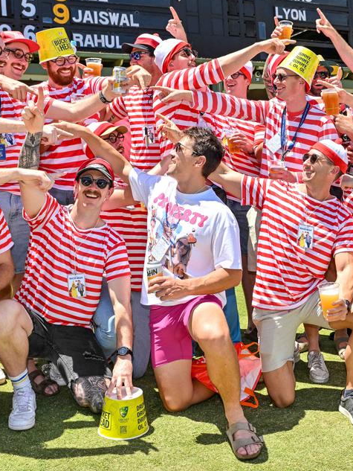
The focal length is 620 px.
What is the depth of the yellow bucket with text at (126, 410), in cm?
352.5
